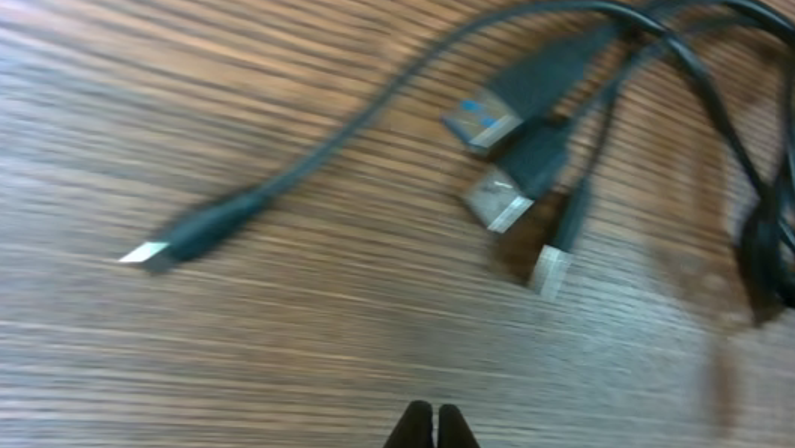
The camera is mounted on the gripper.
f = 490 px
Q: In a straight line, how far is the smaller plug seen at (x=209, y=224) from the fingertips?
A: Approx. 6.1 cm
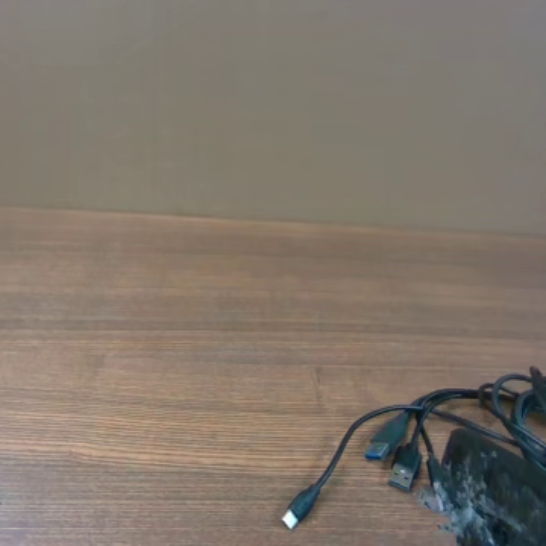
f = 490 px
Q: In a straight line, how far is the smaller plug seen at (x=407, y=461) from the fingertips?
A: Approx. 25.0 cm
